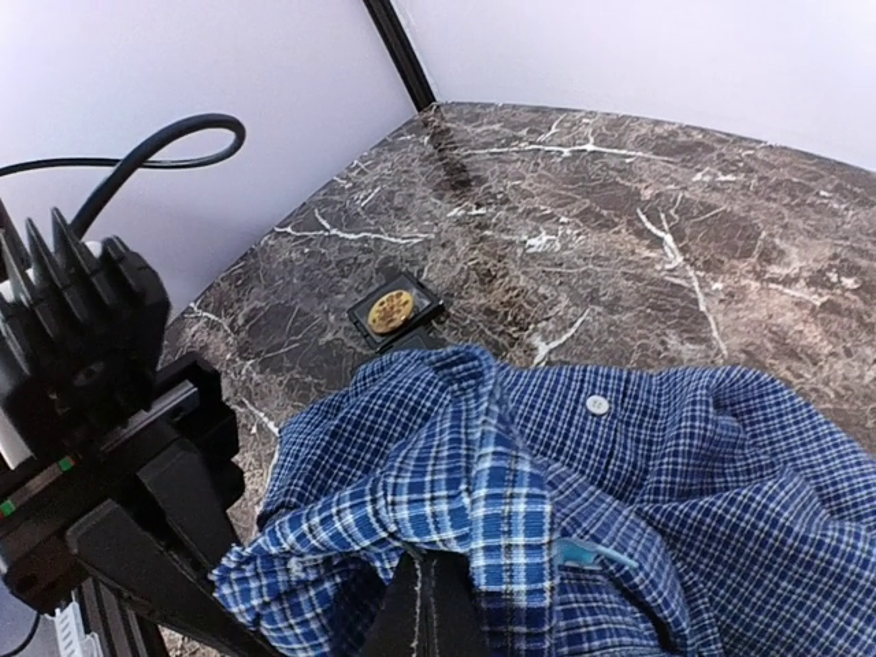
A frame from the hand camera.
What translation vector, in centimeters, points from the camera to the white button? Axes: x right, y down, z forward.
9.5, 4.1, 24.4
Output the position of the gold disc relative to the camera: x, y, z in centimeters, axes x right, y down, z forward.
-2.7, -1.7, 39.4
